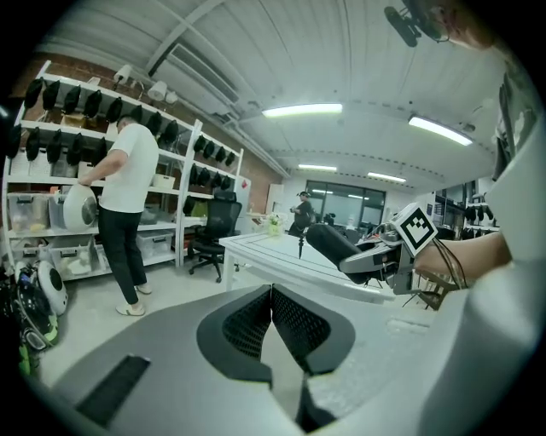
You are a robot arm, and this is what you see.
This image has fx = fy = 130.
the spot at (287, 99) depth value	1.72 m.
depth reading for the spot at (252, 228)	3.32 m.
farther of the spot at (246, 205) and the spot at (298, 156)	The spot at (298, 156).
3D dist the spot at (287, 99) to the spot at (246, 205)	2.22 m.
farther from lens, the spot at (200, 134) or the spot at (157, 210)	The spot at (200, 134).
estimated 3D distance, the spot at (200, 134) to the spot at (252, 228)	2.40 m.
